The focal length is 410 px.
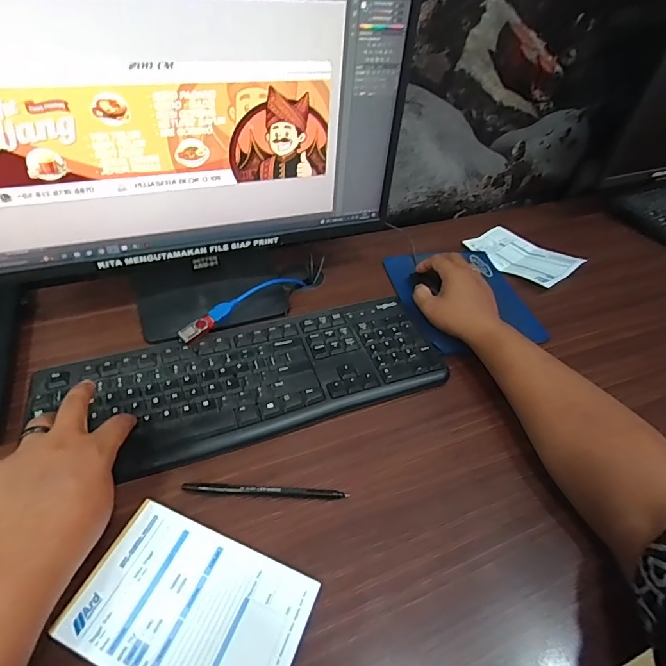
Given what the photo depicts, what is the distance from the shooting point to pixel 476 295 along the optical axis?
50.0 centimetres

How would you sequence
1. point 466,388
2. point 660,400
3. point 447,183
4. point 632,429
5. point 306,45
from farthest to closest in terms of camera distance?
point 447,183
point 660,400
point 466,388
point 306,45
point 632,429

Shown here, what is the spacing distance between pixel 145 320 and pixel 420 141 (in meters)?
0.498

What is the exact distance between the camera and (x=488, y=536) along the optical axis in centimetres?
37.0

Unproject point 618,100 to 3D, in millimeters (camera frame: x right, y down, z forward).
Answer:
(475, -387, 682)

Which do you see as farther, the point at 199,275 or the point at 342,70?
the point at 199,275

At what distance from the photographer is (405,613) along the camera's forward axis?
0.327m

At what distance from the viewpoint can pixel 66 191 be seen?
41.3 cm

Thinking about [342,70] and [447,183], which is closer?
[342,70]

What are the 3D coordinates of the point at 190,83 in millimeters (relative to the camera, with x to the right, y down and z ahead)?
(-136, -238, 389)

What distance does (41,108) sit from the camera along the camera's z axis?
0.361 metres

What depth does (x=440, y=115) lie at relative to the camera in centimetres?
62.8

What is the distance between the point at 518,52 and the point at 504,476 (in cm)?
60.5

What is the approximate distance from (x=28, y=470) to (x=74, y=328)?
0.901 ft

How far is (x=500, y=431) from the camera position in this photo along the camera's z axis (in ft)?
1.456

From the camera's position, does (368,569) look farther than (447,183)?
No

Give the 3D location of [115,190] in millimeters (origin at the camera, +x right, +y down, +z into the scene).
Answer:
(-229, -149, 428)

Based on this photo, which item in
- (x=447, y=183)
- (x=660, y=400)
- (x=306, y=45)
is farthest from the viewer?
(x=447, y=183)

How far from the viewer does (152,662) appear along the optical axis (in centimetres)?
28.8

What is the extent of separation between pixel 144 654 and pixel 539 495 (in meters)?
0.356

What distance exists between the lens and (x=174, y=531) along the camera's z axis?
349mm

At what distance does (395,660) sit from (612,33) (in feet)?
3.172

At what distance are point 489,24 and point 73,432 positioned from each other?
708 mm
